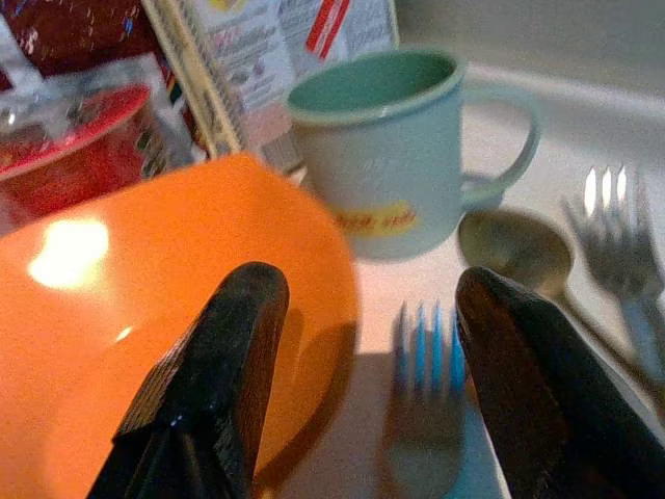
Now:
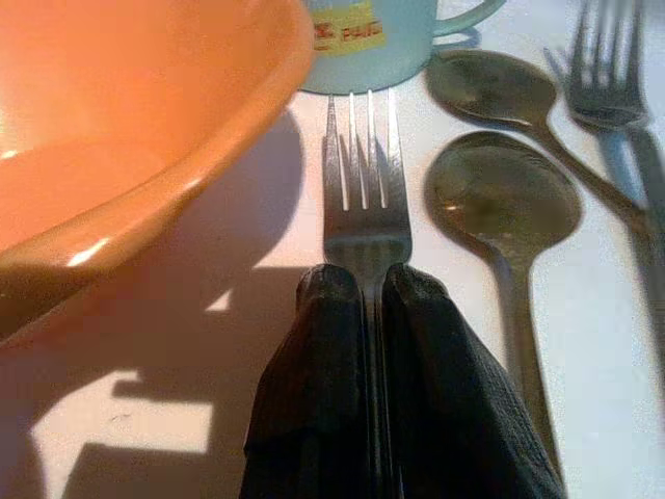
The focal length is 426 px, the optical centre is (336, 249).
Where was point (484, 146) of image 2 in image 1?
hidden
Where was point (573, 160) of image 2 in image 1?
[592, 331]
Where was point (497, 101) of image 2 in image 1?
[521, 268]
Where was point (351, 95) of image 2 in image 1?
[394, 263]
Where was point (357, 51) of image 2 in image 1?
[397, 232]
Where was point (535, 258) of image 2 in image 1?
hidden
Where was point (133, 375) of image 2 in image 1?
out of view
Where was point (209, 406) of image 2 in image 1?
out of view
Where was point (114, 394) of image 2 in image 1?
out of view
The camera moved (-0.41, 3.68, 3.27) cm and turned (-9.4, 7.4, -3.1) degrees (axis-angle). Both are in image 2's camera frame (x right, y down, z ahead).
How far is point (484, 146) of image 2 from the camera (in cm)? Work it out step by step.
In image 1: hidden, so can't triangulate
Estimated depth ≈ 14.1 cm
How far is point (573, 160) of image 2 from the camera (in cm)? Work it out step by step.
In image 1: (592, 331)
Lens distortion: small
Without the rotation = (592, 331) rotated by (9.4, -7.4, 3.1) degrees = (516, 268)
Parallax in y = 268 - 160 = 108 px
Pixels from centre = 268 - 249 = 19 px
Depth = (focal length × move down - pixels from centre × move ahead) / parallax = (426 × 3.68 - 19 × 3.27) / 108 = (1567.68 - 62.13) / 108 = 1505.55 / 108 = 13.9 cm
